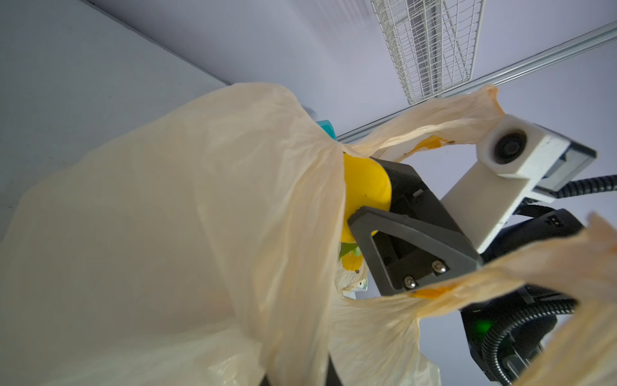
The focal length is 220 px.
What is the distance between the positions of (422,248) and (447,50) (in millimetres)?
550

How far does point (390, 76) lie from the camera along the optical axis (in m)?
0.572

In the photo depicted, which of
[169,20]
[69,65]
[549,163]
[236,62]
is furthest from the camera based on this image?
[236,62]

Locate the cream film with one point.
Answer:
(167,234)

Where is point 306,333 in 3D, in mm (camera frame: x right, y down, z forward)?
(1, 45, 73)

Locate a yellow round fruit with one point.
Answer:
(365, 187)

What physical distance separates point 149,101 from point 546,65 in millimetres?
950

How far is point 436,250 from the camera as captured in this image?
0.129 meters

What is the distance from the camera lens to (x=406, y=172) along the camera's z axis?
7.02 inches

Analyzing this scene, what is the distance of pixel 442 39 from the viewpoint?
444 millimetres

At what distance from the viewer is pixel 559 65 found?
0.580 m

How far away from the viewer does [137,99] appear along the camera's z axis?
0.303m

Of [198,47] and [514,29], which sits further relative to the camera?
[514,29]

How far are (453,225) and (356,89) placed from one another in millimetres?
534

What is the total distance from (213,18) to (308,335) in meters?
0.432

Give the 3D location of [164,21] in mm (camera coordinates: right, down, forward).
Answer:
(-215, -244, 335)

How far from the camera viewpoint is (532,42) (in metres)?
0.536

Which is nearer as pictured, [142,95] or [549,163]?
[549,163]

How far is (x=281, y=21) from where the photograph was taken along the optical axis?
1.228 feet
